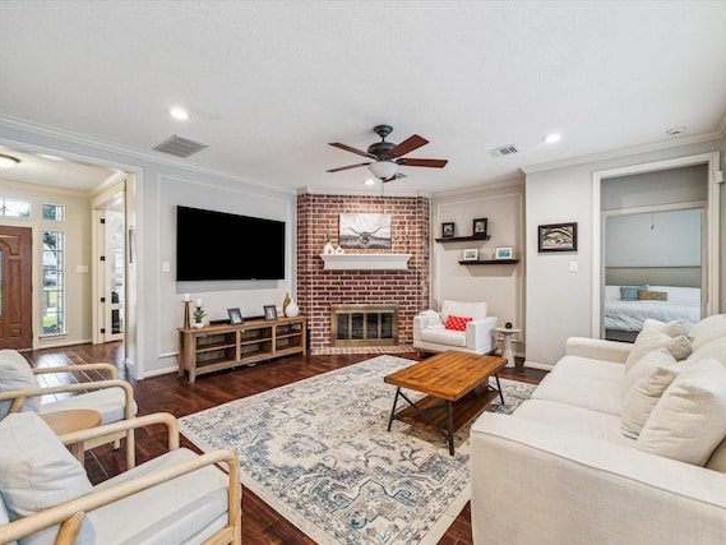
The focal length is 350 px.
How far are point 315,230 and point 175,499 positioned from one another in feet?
14.1

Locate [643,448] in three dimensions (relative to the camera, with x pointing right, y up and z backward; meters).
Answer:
(0.97, -0.61, -1.21)

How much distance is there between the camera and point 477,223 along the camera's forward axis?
5.08m

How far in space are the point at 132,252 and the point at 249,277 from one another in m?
1.38

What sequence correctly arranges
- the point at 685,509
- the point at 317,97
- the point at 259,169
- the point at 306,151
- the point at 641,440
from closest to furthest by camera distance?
the point at 685,509, the point at 641,440, the point at 317,97, the point at 306,151, the point at 259,169

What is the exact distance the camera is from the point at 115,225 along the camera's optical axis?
599 centimetres

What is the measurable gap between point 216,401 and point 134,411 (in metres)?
1.14

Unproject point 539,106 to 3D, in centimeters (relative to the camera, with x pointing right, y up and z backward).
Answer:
(136, 128, -270)

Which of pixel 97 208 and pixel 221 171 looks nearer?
pixel 221 171

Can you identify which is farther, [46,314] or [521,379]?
[46,314]

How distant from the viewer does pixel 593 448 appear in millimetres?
1160

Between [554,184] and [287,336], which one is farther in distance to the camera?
[287,336]

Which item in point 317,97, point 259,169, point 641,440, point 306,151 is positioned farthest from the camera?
point 259,169

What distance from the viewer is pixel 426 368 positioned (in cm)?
277

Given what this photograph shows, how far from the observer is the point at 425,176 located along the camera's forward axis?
15.3 feet

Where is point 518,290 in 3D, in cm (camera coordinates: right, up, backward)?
(213, -25, -478)

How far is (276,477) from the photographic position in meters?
1.98

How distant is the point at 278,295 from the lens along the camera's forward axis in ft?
17.1

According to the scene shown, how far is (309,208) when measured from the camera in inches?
206

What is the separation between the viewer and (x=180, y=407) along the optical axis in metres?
3.03

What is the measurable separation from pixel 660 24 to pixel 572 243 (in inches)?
97.7

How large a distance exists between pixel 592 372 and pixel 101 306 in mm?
6819

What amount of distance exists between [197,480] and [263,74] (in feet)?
7.50
